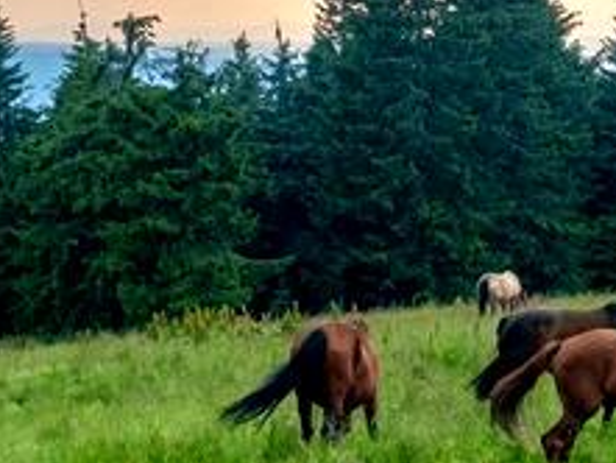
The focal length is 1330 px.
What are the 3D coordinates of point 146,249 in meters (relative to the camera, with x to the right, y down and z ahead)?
(-6.08, 0.68, 50.13)

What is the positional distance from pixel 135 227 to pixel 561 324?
1369 inches

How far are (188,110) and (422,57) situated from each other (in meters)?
10.3

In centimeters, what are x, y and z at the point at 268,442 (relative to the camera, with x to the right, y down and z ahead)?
(-41, 223, 1404)

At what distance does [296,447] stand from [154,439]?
1619 millimetres

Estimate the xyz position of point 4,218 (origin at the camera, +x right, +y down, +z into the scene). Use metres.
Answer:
(-13.86, -0.57, 60.86)

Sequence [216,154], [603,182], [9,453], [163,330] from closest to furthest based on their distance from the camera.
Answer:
[9,453] < [163,330] < [216,154] < [603,182]

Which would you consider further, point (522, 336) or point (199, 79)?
point (199, 79)

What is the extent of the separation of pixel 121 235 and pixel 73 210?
3.10m

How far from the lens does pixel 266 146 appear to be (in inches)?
2272

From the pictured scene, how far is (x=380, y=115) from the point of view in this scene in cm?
5398

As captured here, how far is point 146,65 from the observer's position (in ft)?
180

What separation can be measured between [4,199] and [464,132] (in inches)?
844

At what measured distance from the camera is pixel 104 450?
14329 millimetres

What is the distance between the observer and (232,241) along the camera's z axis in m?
51.5

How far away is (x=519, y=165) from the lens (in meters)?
56.8

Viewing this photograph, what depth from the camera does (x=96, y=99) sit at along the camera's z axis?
5375 cm

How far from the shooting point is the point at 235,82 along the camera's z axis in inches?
2791

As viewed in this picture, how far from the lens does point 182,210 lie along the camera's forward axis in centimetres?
4977

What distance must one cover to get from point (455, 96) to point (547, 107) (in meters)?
5.47

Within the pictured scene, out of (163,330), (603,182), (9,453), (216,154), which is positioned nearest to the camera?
(9,453)

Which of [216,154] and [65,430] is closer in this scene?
[65,430]

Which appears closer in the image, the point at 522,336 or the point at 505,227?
the point at 522,336
